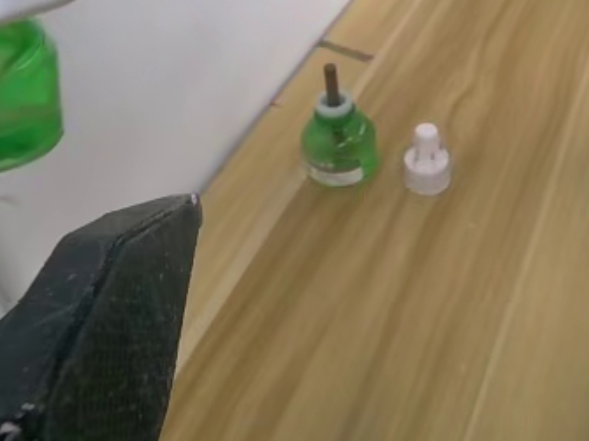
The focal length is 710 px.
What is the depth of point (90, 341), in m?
0.066
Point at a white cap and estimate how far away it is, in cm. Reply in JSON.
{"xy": [426, 162], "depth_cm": 41.1}
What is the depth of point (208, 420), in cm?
32.5
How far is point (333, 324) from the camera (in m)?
0.356
